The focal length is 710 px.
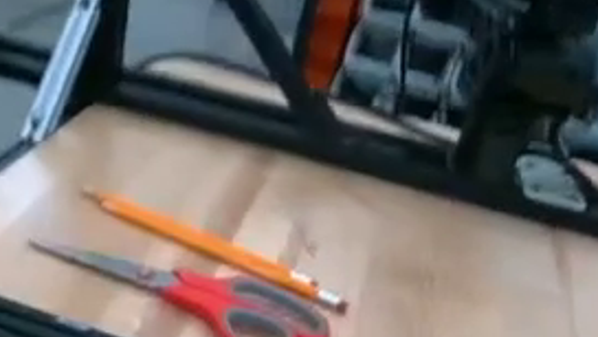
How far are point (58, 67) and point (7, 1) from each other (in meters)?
3.21

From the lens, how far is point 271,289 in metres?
0.44

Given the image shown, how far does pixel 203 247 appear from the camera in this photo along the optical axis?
18.70 inches

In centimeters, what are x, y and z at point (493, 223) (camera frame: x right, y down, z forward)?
(15.7, 4.8, 62.5)

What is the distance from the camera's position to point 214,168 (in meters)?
0.60

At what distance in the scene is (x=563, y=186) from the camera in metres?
0.66

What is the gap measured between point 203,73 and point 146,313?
40.6 centimetres

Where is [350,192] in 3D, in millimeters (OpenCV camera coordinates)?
(40, 22, 616)

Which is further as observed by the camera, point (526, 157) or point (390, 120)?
point (390, 120)

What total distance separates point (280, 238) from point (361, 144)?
0.558ft

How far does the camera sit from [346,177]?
642 millimetres

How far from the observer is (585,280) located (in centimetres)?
56.9

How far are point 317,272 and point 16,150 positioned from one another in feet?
0.84

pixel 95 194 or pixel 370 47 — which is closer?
pixel 95 194

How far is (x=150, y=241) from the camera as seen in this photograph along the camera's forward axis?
47.5 cm

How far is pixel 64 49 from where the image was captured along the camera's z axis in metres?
0.60

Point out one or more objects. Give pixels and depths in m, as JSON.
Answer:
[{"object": "scissors", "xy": [225, 300], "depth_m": 0.417}]
